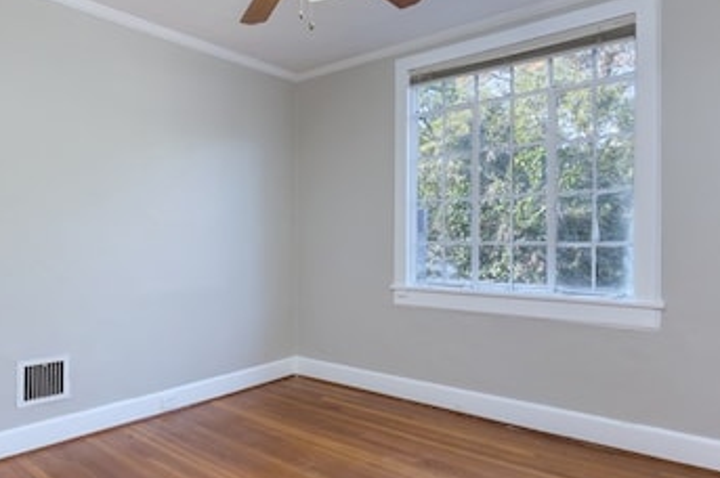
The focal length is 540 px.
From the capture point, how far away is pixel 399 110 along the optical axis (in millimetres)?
3992

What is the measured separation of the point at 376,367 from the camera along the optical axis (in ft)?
13.4

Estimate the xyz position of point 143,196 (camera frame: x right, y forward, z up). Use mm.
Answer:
(-1364, 3216, 271)

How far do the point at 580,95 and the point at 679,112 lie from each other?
489 mm

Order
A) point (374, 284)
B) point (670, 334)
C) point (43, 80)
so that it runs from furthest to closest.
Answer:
point (374, 284), point (670, 334), point (43, 80)

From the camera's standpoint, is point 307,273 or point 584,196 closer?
point 584,196

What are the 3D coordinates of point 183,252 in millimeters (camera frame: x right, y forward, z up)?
(-1204, 3509, -93)

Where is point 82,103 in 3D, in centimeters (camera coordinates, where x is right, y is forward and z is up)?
(-158, 286, 77)

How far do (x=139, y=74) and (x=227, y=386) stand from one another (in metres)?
2.23

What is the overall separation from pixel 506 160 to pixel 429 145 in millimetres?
554

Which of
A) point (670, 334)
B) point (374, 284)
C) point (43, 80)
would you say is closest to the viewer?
point (43, 80)

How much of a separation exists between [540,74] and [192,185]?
2.25 m

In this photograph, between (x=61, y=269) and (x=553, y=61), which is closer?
(x=61, y=269)

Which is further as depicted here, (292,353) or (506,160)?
(292,353)

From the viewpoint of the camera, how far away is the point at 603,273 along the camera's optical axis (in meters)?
3.35

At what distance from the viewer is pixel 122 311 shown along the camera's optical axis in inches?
122

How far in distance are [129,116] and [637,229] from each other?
2.88 meters

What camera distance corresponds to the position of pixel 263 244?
13.7ft

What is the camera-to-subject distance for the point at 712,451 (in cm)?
302

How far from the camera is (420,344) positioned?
12.8 feet

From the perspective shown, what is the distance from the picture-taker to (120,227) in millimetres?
3075

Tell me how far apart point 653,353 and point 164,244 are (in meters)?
2.80

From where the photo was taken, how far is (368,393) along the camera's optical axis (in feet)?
13.3
